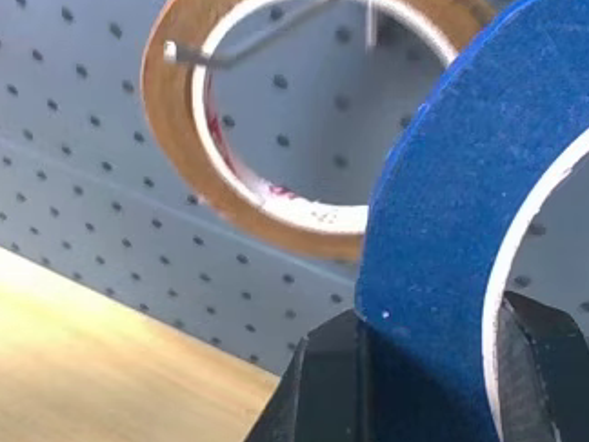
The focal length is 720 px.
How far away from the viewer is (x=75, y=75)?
32.8 cm

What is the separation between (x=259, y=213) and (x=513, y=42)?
0.481 feet

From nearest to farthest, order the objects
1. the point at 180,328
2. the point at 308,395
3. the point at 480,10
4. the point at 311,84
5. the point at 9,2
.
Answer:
the point at 308,395 → the point at 480,10 → the point at 311,84 → the point at 9,2 → the point at 180,328

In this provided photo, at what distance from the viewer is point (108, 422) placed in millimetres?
348

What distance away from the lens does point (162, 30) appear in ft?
0.642

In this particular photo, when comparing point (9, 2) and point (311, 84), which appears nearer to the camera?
point (311, 84)

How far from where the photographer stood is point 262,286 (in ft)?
1.161

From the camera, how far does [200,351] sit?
1.227 ft

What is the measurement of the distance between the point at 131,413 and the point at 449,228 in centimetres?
29.3

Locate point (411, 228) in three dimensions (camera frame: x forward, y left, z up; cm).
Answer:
(9.2, -1.5, -0.1)

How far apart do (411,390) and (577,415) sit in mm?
29

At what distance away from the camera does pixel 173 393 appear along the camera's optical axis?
0.357m

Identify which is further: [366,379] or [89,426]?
[89,426]

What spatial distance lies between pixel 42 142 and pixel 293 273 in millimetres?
144

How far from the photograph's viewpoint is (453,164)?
0.091m

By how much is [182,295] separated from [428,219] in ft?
1.022

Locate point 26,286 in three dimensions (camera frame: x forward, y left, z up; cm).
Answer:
(42.1, 15.1, -3.8)

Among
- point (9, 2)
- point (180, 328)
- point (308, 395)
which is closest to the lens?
point (308, 395)

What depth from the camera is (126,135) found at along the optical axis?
0.335 meters

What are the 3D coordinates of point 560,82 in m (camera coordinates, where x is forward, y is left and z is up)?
(0.088, -0.033, 0.017)

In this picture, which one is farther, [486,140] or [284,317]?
[284,317]

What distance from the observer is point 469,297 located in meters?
0.092
